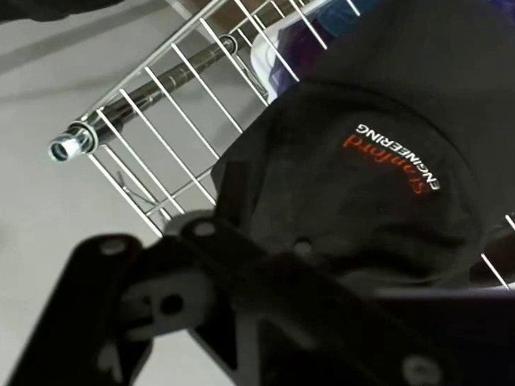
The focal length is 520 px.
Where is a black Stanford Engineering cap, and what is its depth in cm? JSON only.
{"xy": [389, 152], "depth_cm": 31.5}
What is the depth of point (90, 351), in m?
0.081
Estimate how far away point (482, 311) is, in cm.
9.2
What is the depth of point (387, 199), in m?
0.330
